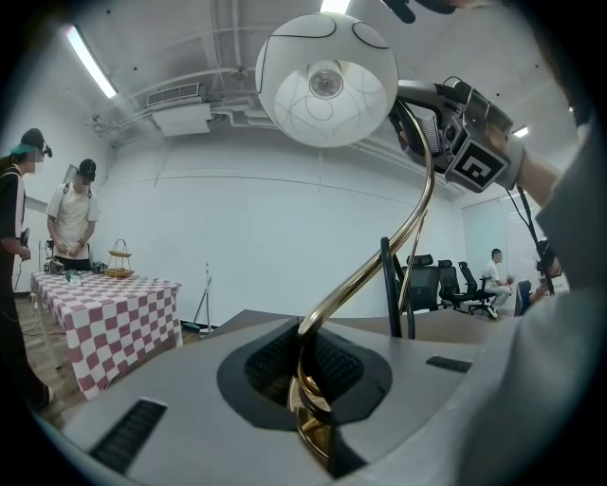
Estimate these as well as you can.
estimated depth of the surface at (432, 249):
241 centimetres
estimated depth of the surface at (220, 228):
170 centimetres
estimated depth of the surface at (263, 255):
178 centimetres
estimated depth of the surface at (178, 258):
155 centimetres
